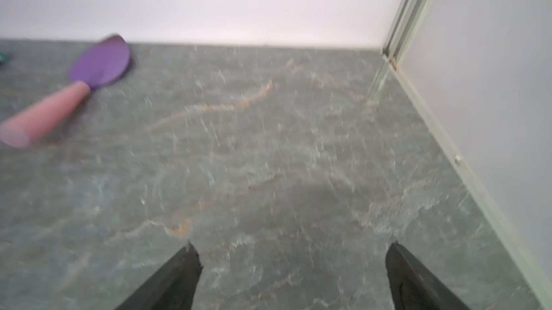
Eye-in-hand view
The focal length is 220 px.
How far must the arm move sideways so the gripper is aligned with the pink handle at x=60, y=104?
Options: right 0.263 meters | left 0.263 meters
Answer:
left 0.263 meters
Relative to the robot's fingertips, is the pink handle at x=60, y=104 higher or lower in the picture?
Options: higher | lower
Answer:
higher
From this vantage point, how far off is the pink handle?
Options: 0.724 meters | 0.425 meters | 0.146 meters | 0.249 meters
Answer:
0.249 meters
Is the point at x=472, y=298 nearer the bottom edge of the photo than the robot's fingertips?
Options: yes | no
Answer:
yes
